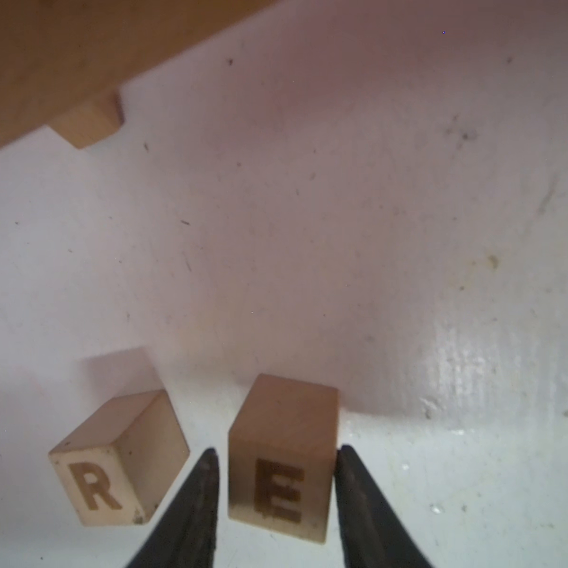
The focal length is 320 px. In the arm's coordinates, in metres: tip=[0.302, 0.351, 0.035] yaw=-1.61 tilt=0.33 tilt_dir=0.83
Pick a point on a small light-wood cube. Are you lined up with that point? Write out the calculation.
Small light-wood cube: at (282, 440)
Where the gripper would land: (285, 465)
Offset right in the image ≈ 0.001 m
Offset up in the image ≈ 0.012 m
Image right, in the arm's axes = (cos(yaw), sin(yaw)) = (cos(-1.61), sin(-1.61)) = (-0.039, -0.999)
Image up, in the arm's axes = (-sin(yaw), cos(yaw)) = (0.999, -0.039)
Move = offset right × image right + offset up × image up = 0.001 × (-0.039, -0.999) + 0.012 × (0.999, -0.039) = (0.012, -0.001) m
Goal = tip + move = (0.302, 0.351) + (0.012, -0.001) = (0.314, 0.350) m
Length of the move = √(0.012² + (-0.001)²) = 0.012 m
Lined up (within 0.02 m)? 0.012 < 0.02, so yes
